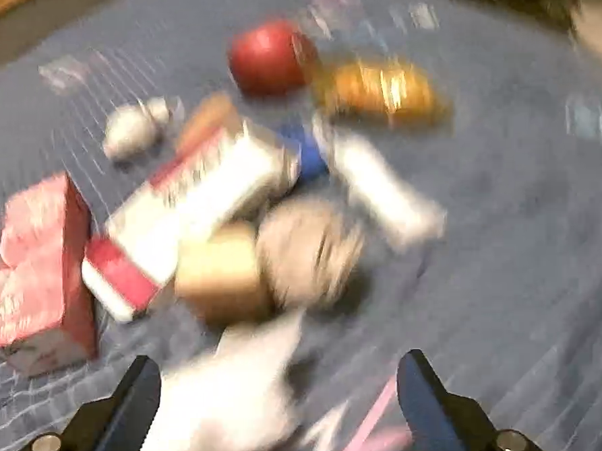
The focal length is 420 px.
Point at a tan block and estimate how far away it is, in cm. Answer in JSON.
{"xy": [220, 273], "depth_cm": 18.9}
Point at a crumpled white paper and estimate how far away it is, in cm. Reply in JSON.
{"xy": [223, 408], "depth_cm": 16.2}
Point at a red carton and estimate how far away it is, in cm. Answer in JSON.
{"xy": [41, 273], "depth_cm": 21.3}
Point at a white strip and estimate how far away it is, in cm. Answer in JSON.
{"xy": [385, 192], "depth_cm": 24.3}
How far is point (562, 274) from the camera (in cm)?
19.6
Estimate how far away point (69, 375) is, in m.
0.21
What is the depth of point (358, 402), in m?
0.17
